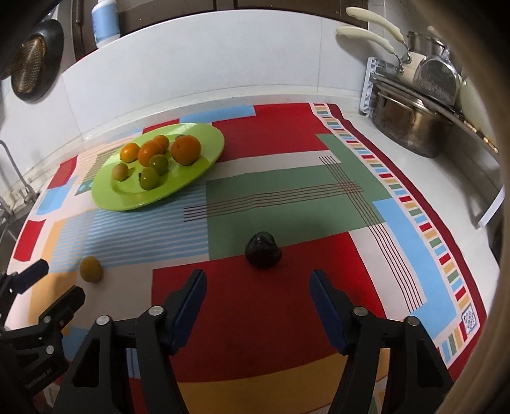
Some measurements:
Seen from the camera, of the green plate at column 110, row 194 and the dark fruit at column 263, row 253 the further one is the green plate.
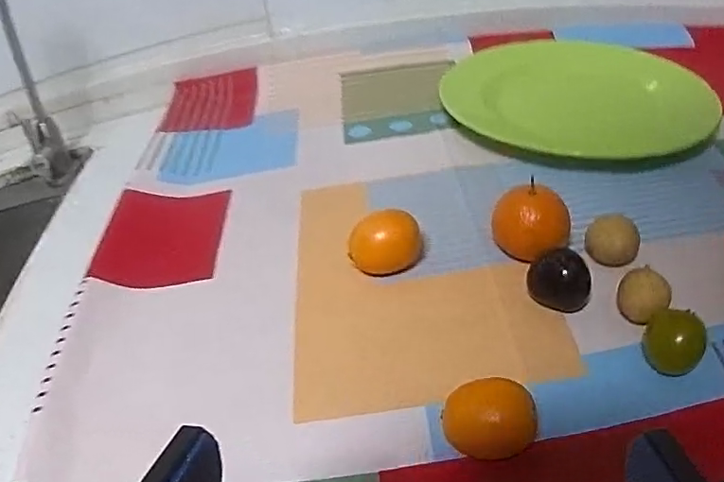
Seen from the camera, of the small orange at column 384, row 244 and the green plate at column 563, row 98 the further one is the green plate.
